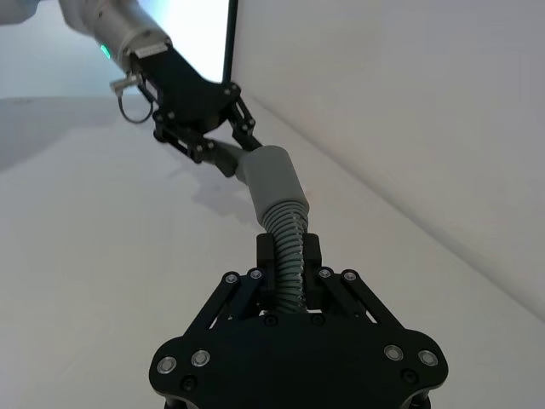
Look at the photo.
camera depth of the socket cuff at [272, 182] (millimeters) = 181
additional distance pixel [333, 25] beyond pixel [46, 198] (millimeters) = 111
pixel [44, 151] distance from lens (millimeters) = 481
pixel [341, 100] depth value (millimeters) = 544
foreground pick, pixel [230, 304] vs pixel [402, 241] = pixel [230, 304]
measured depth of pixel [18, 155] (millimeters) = 467
